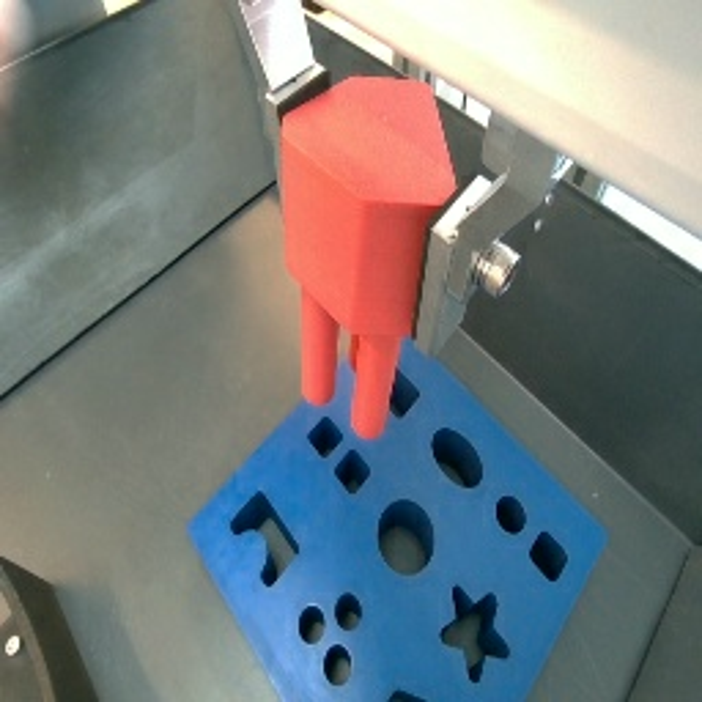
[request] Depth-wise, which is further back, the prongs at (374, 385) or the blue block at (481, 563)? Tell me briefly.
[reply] The blue block, by depth.
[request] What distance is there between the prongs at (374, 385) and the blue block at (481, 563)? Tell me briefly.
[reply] Looks like 20.4 centimeters.
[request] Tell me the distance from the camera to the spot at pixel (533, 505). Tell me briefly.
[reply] The camera is 32.9 centimeters from the spot at pixel (533, 505).
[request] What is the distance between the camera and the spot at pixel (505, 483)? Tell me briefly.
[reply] Its depth is about 33.8 centimeters.
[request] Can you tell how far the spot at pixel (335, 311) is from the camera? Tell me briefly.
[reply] Maybe 13.6 centimeters.
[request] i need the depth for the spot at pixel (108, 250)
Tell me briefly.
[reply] That's 51.4 centimeters.
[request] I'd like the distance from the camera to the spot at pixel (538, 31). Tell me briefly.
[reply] The depth is 6.6 centimeters.
